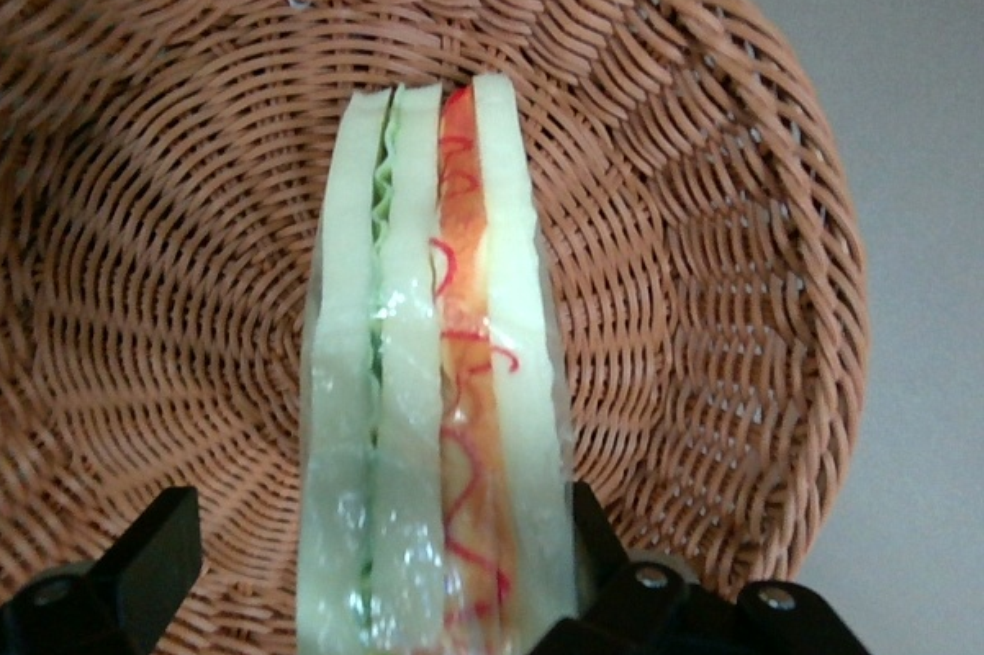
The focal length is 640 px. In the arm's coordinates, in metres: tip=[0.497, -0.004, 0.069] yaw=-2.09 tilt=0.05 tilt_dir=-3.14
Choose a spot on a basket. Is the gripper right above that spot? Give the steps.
Basket: at (156, 51)
Going straight down, the gripper lands at: (417, 491)
Error right in the picture ≈ -0.076 m
Error up in the picture ≈ 0.115 m
Picture right, in the arm's axes = (cos(yaw), sin(yaw)) = (cos(-2.09), sin(-2.09)) = (-0.496, -0.868)
Picture up, in the arm's axes = (-sin(yaw), cos(yaw)) = (0.868, -0.496)
Move = error right * picture right + error up * picture up = -0.076 * (-0.496, -0.868) + 0.115 * (0.868, -0.496) = (0.138, 0.009) m
Target = tip + move = (0.497, -0.004) + (0.138, 0.009) = (0.635, 0.005) m
Length of the move = sqrt(0.138^2 + 0.009^2) = 0.138 m
Lined up (within 0.02 m)? 0.138 >= 0.02, so no
